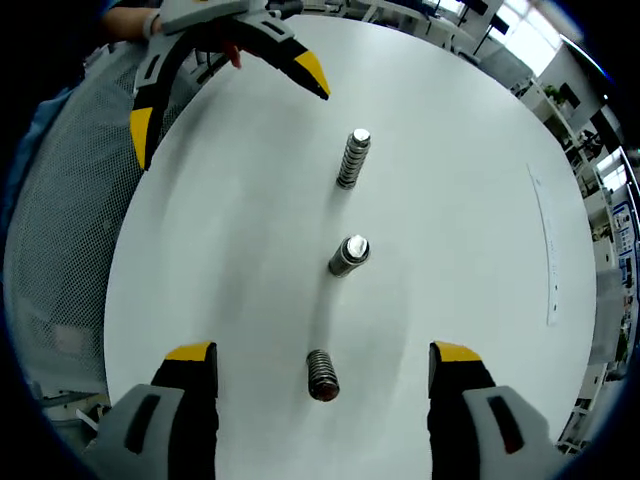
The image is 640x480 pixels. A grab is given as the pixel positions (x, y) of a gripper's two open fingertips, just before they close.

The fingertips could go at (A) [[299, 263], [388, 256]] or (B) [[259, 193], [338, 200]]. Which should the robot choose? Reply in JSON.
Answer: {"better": "A", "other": "misses"}

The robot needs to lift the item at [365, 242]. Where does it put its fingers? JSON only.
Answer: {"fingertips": [[324, 237], [365, 281]]}

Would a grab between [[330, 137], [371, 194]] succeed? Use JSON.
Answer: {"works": true}

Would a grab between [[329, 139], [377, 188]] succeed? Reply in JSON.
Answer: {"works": true}

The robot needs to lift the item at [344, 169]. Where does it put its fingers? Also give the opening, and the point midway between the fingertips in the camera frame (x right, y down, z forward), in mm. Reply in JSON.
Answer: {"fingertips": [[328, 155], [375, 171]], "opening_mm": 38, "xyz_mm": [21, -65, 151]}

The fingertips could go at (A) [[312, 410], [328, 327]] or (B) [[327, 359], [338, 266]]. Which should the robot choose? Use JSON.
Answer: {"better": "A", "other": "finger_hits_object"}

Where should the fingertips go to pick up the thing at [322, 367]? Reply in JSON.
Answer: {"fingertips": [[290, 369], [349, 372]]}

